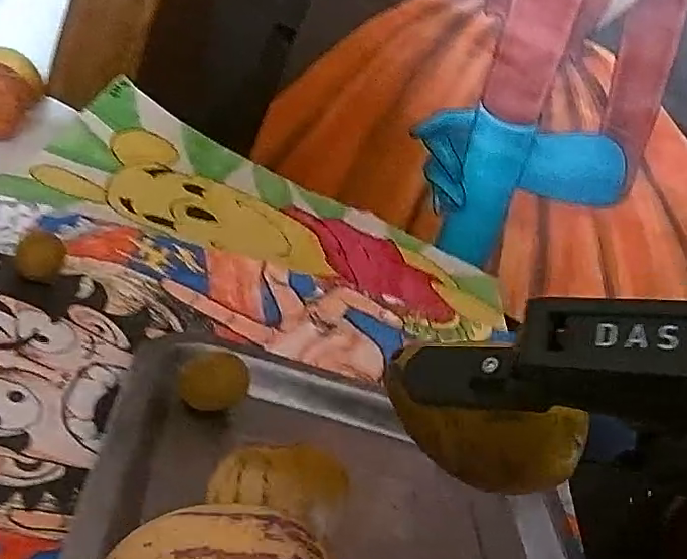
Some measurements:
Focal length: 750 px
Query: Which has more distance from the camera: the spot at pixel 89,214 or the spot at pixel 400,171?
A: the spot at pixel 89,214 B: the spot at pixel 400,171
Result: B
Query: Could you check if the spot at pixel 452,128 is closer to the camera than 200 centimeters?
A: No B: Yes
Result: B
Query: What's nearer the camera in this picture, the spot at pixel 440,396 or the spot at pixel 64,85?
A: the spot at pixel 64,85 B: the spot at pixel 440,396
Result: B
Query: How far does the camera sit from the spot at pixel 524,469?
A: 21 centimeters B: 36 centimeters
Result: A
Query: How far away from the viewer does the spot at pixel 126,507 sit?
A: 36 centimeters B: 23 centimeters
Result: B
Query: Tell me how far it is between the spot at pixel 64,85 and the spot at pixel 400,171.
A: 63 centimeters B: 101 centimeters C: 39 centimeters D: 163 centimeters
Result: C
